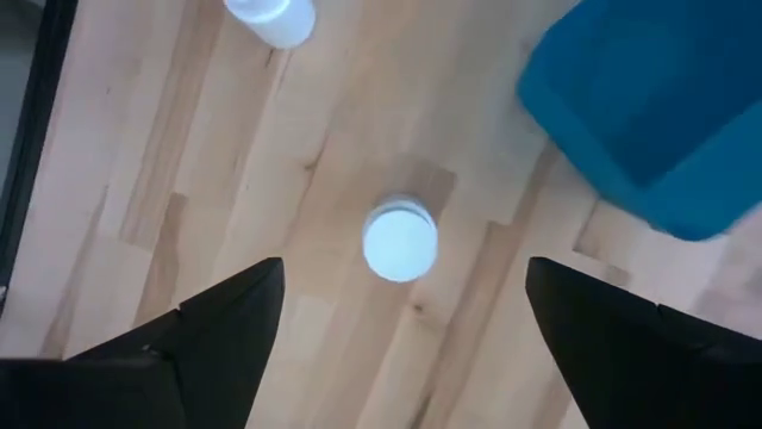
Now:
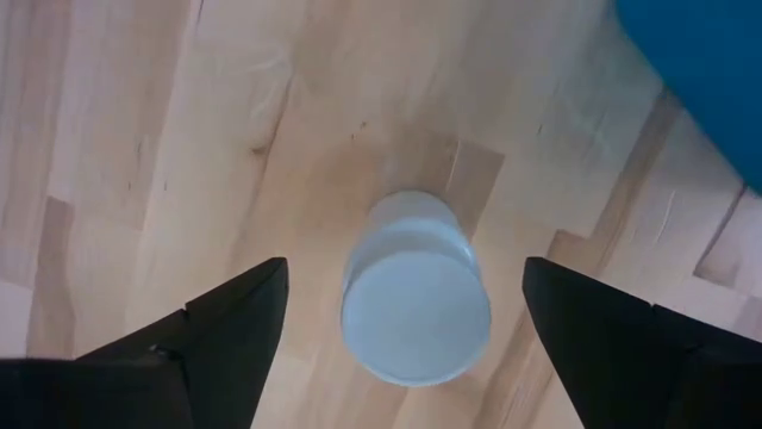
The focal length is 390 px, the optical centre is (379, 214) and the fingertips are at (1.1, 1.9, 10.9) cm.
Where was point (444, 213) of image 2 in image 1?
[421, 206]
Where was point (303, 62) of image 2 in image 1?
[338, 115]
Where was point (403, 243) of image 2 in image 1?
[396, 210]
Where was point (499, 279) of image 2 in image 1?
[455, 251]
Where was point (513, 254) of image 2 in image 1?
[464, 236]
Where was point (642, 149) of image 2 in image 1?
[537, 173]
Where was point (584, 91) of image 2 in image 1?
[502, 138]
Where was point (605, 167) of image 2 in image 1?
[516, 183]
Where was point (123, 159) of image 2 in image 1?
[223, 169]
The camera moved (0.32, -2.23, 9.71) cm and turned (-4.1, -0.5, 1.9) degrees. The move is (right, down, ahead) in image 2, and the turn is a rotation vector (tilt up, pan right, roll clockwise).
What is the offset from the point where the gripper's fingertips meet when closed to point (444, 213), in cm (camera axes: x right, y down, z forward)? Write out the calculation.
In image 1: (421, 206)
Lens distortion: small
With the camera's turn undone = (421, 206) rotated by (4.1, 0.5, -1.9) degrees = (424, 177)
Parallax in y = 177 - 213 = -36 px
Pixels from centre = 177 - 214 = -37 px
Depth = (focal length × move down - pixels from centre × move ahead) / parallax = (390 × (-2.23) - (-37) × 9.71) / (-36) = (-869.7 - (-359.27)) / (-36) = -510.43 / (-36) = 14.2 cm
Right of the camera = (x - centre x) × depth / focal length = (444 - 379) × 14.2 / 390 = 2.4 cm
Down from the camera = (y - centre y) × depth / focal length = (213 - 214) × 14.2 / 390 = 0.0 cm
From the fingertips = (right, down, depth) - fingertips = (2.4, 0.0, 14.2) - (1.1, 1.9, 10.9) = (1.3, -1.9, 3.3) cm
Is that point where the fingertips would close? no
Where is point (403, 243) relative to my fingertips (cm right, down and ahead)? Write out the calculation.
In image 1: (396, 210)
Lens distortion: small
With the camera's turn undone = (396, 210) rotated by (4.1, 0.5, -1.9) degrees = (399, 181)
Parallax in y = 181 - 243 = -62 px
Pixels from centre = 181 - 214 = -33 px
Depth = (focal length × move down - pixels from centre × move ahead) / parallax = (390 × (-2.23) - (-33) × 9.71) / (-62) = (-869.7 - (-320.43)) / (-62) = -549.27 / (-62) = 8.9 cm
Right of the camera = (x - centre x) × depth / focal length = (403 - 379) × 8.9 / 390 = 0.5 cm
Down from the camera = (y - centre y) × depth / focal length = (243 - 214) × 8.9 / 390 = 0.7 cm
From the fingertips = (right, down, depth) - fingertips = (0.5, 0.7, 8.9) - (1.1, 1.9, 10.9) = (-0.6, -1.2, -2.0) cm
Is that point where the fingertips would close? no
